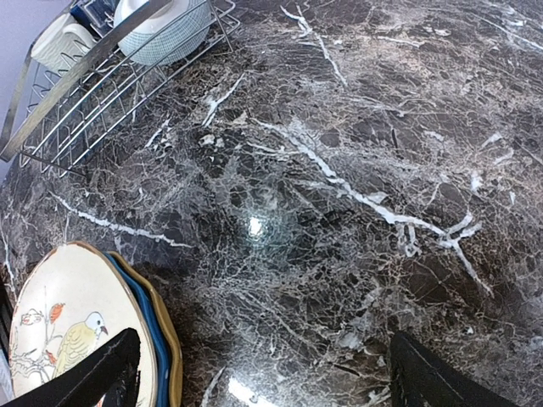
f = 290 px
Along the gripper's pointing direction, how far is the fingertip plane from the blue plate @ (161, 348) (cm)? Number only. 4.5
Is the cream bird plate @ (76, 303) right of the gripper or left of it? left
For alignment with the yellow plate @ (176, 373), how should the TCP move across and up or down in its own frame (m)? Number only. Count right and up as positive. -0.060, -0.088
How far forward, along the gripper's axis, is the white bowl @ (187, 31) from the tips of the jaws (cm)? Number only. 23.6
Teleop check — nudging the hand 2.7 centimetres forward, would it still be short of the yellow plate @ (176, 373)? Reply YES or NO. YES
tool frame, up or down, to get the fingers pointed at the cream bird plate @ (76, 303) down
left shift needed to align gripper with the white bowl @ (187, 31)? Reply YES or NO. YES
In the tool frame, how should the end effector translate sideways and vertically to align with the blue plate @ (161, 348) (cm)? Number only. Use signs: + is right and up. -6.6, -6.6
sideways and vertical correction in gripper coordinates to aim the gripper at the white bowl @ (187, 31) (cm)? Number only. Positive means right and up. -7.7, 13.5
